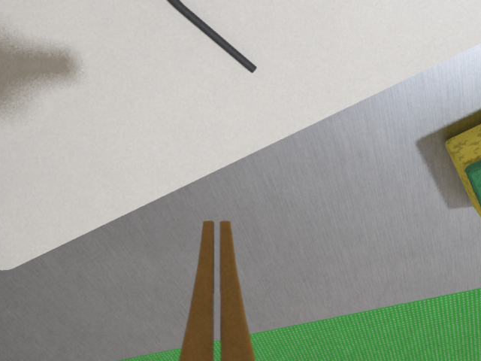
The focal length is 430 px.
Q: Can you confirm the jaws are lined up with the point at x=138, y=159 to within 3 cm?
A) Yes B) No
A: B)
Q: Is the point at x=264, y=304 sitting left or right of the fingertips?
A) right B) left
A: A)
Q: Along the approach direction, how far is the point at x=138, y=159 past the fingertips?
A) 26.8 cm B) 59.0 cm C) 129.6 cm D) 12.2 cm
A: D)
Q: How far ahead of your fingertips is the point at x=264, y=304, counting only the way the gripper faces?
A) 5.7 cm B) 2.7 cm C) 11.8 cm
A: C)
